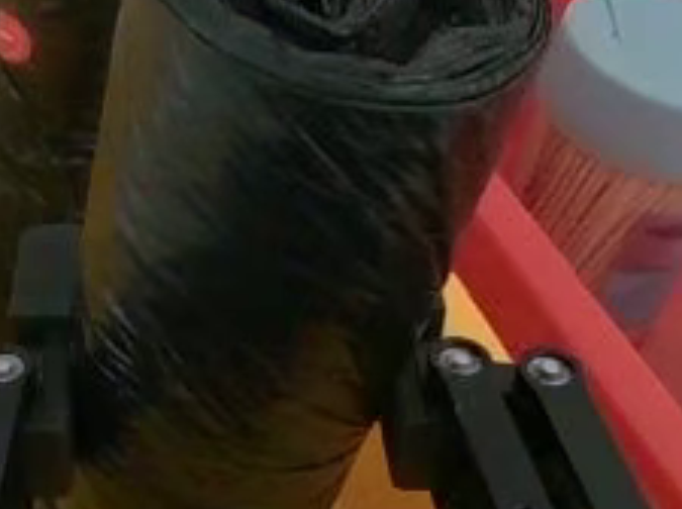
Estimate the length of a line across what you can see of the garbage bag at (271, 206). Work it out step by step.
Real size ≈ 4.2 cm
Edges: (94, 174), (452, 239)
Size in pixels = √((452 - 94)² + (239 - 174)²) = 364 px
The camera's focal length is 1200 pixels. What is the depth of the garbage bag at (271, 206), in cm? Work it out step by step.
Distance from the camera = focal length · real size / size in pixels = 1200 · 4.2 / 364 = 13.8 cm
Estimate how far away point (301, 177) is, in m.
0.119
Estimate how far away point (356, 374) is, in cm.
14.4
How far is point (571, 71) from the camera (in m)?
0.271
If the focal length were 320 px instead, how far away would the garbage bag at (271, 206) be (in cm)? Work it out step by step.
Distance from the camera = focal length · real size / size in pixels = 320 · 4.2 / 364 = 3.7 cm
